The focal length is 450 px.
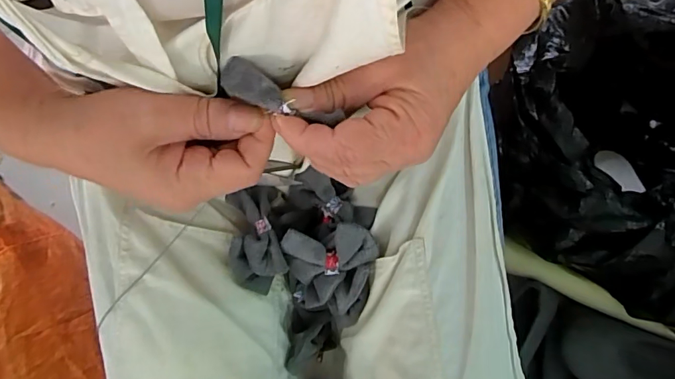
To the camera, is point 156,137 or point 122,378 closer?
point 156,137

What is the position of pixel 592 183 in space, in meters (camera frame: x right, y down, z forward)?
(0.275, -0.006, 0.486)

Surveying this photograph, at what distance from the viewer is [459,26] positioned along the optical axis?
247 mm

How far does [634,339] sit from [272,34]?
2.222ft

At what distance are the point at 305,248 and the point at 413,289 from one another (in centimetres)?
8.5

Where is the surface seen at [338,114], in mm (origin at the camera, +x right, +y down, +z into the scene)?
(1, -41, 248)

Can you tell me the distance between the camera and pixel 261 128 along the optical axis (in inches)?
10.06

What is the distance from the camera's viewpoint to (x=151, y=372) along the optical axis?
1.026 feet

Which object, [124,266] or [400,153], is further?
[124,266]

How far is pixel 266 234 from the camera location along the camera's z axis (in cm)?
33.8

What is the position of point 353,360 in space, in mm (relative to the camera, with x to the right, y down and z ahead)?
(12, 131, 345)

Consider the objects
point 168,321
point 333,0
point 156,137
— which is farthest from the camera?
point 168,321

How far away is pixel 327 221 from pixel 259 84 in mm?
143

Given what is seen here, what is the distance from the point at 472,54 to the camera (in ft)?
0.821

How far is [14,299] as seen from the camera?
485 mm

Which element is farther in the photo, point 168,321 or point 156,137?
point 168,321

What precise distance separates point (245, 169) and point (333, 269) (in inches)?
4.72

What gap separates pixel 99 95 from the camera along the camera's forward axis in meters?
0.238

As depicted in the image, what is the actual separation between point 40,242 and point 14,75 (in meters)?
0.367

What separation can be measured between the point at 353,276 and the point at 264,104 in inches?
6.20

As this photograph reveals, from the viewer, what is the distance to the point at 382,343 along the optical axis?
13.16 inches

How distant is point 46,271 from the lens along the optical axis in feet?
1.778

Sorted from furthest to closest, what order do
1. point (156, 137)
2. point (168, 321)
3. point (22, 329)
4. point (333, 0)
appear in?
point (22, 329), point (168, 321), point (156, 137), point (333, 0)
